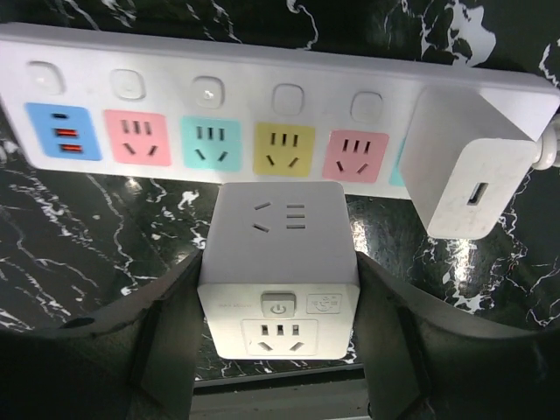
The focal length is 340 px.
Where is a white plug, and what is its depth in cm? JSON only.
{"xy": [278, 286], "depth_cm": 12.1}
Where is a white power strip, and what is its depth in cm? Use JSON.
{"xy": [98, 102], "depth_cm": 18.3}
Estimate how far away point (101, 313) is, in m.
0.082
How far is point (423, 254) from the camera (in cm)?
29.6
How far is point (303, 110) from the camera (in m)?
0.184
